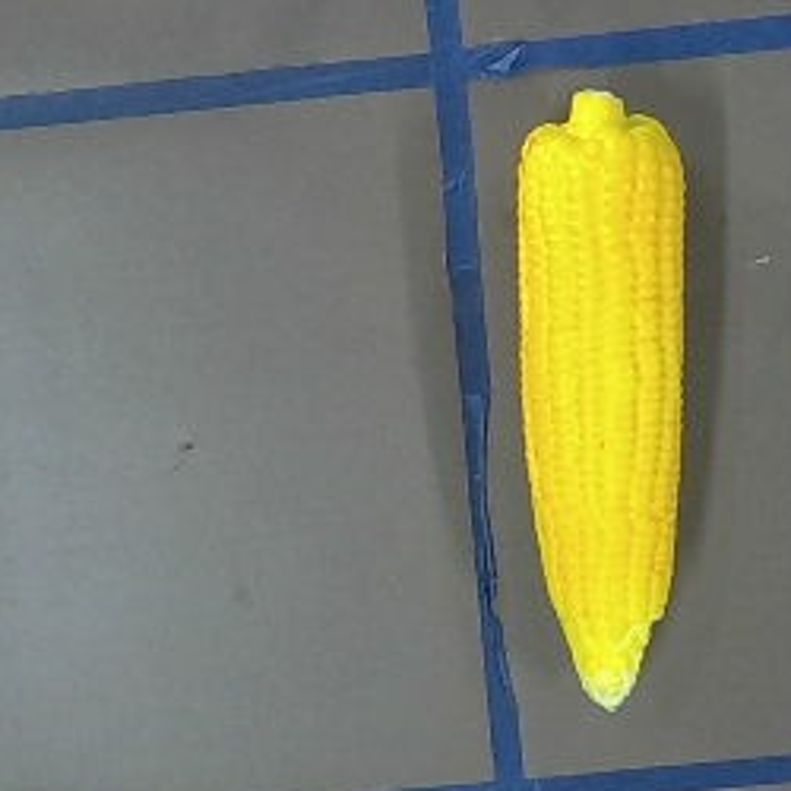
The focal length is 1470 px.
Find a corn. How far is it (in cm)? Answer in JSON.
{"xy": [599, 175], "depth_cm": 40.4}
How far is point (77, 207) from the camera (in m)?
0.453
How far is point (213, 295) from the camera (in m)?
0.460
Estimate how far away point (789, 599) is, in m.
0.481
